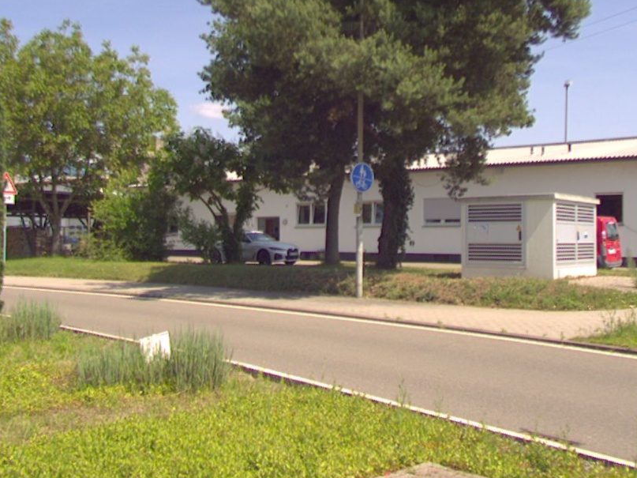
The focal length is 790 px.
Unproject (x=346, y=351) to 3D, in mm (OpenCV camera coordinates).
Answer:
(353, 1396, 10062)

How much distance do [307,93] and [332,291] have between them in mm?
4256

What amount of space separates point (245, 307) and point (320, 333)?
13.2 ft

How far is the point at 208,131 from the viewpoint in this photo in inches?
1183

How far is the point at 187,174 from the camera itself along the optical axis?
28688mm

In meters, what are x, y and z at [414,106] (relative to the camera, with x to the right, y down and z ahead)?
(1.91, -2.58, 15.75)

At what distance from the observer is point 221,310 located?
50.2 feet

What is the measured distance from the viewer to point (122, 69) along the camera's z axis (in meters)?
34.2

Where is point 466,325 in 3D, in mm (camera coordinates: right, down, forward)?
(2201, 1250, 11908)

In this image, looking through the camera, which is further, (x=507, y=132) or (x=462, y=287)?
(x=507, y=132)

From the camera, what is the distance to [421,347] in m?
10.2

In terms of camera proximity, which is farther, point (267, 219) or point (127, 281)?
point (267, 219)

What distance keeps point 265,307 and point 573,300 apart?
559cm

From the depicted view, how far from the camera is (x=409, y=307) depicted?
14.7 m

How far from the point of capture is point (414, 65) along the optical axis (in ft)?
51.8

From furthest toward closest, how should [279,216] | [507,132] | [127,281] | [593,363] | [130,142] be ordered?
[279,216], [130,142], [127,281], [507,132], [593,363]

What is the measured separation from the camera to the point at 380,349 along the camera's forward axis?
33.4 ft

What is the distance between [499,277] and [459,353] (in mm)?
6994

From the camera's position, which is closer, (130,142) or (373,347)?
(373,347)

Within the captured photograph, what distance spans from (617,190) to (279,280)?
17324 millimetres

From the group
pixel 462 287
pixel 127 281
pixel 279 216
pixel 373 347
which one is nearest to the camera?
pixel 373 347

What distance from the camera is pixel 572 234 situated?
55.5 feet

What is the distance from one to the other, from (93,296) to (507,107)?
10533 mm
